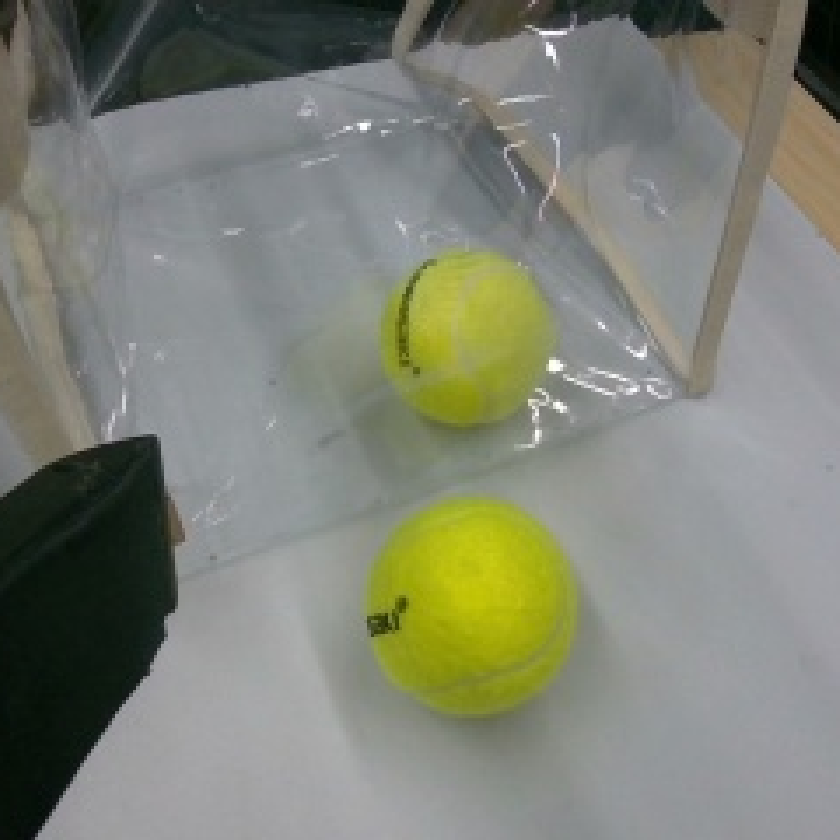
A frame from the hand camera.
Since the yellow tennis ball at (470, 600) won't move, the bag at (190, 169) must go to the right in the image to meet it.
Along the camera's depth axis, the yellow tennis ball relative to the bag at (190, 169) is closer.
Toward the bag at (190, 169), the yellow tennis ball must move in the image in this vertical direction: up.
